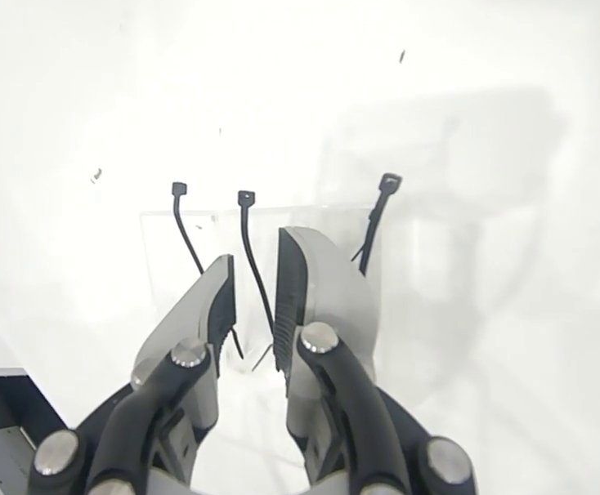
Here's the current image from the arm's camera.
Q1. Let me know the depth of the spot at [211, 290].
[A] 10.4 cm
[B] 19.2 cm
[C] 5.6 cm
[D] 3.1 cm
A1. A

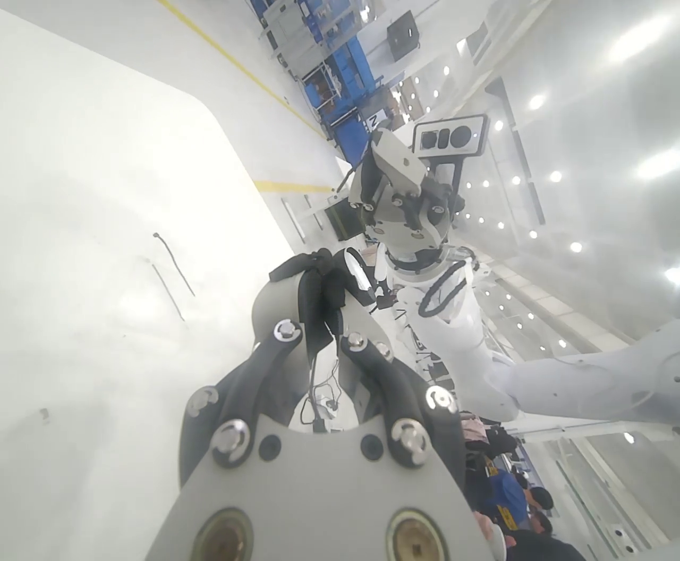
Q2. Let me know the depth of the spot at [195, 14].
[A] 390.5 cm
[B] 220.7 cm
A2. B

